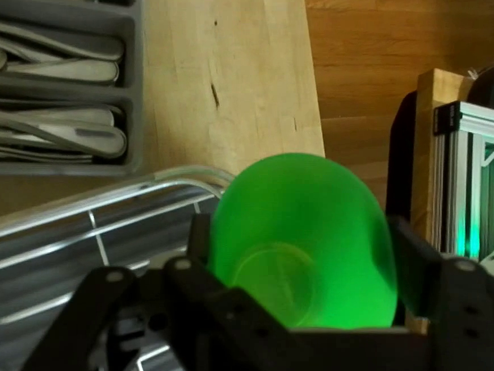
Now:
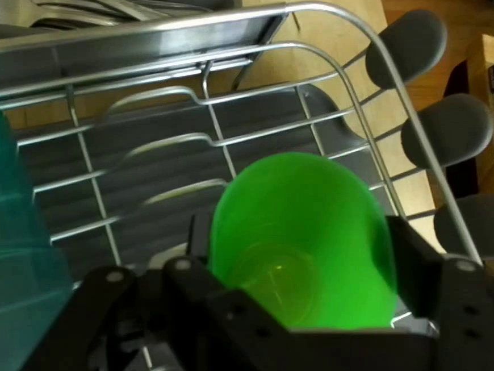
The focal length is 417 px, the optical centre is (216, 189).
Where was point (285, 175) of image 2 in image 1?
moved
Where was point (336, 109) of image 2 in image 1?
hidden
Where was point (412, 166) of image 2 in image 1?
hidden
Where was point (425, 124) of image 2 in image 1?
hidden
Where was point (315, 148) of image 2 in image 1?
hidden
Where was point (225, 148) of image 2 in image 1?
hidden
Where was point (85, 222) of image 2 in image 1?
out of view
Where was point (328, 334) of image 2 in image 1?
on the gripper
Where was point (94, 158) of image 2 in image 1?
out of view
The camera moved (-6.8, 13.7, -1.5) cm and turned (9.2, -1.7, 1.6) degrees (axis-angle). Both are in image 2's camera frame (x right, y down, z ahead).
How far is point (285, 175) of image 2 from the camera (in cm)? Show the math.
In image 1: it moved, so can't triangulate
Estimated depth ~ 16.2 cm
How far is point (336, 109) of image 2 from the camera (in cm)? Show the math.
In image 1: hidden, so can't triangulate
Estimated depth ~ 34.0 cm
